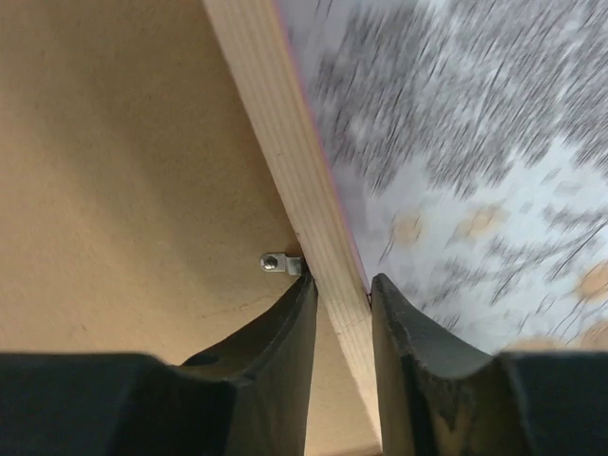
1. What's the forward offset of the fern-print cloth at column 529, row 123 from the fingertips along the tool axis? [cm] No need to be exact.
4
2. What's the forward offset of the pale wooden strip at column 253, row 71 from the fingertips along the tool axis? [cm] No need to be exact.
3
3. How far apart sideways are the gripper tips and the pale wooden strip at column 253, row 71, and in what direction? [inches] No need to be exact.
1 left
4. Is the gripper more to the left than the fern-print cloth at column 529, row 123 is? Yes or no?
yes
